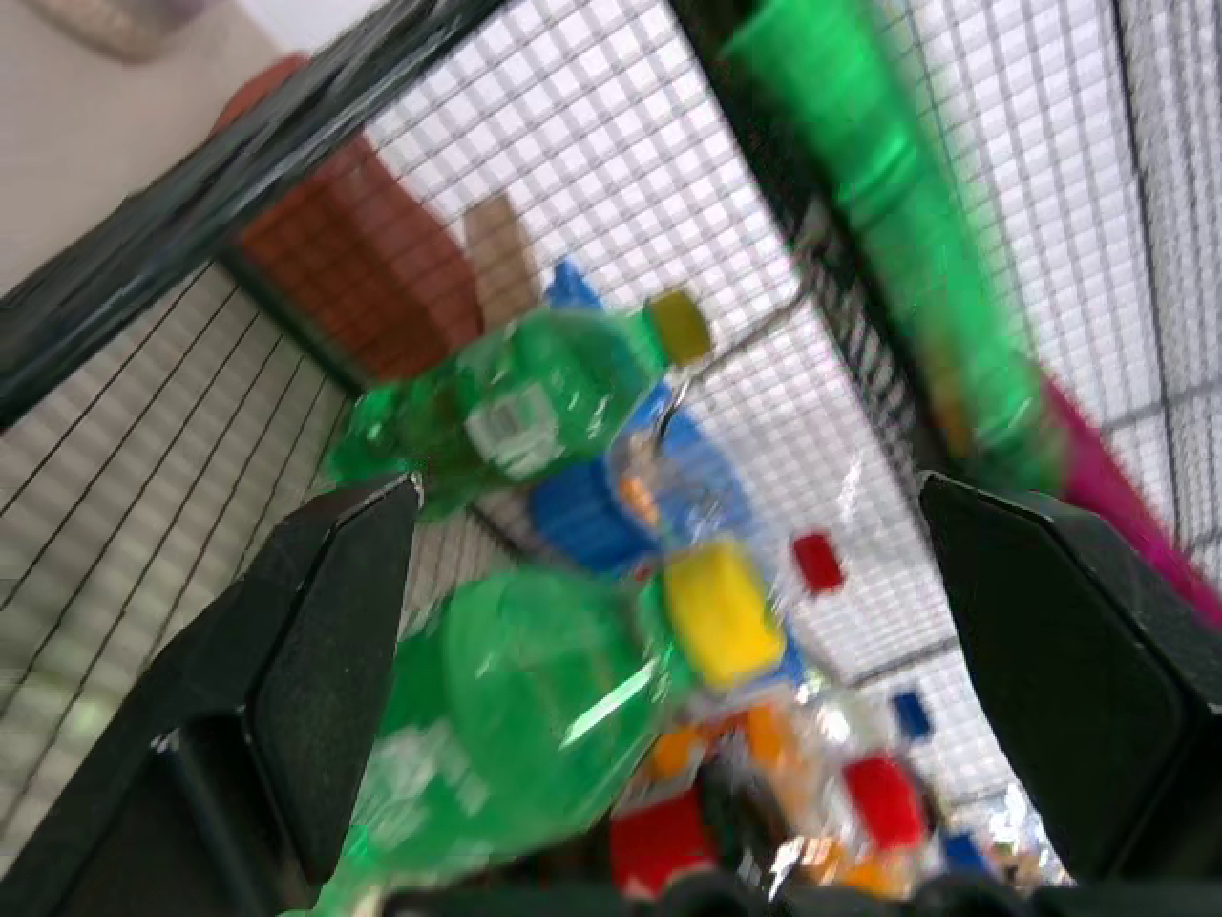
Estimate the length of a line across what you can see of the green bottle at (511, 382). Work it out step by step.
Physical span ~ 5.7 cm
Edge pixels: (488, 332), (553, 469)
Apparent span = sqrt((553 - 488)**2 + (469 - 332)**2) = 152 px
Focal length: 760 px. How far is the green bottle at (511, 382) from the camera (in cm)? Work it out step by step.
Distance from the camera = focal length * physical span / apparent span = 760 * 5.7 / 152 = 28.5 cm
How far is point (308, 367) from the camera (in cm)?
32.3
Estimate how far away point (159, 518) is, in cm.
23.4
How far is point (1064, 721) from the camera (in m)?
0.074
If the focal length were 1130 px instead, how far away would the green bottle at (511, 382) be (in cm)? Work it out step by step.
Distance from the camera = focal length * physical span / apparent span = 1130 * 5.7 / 152 = 42.4 cm
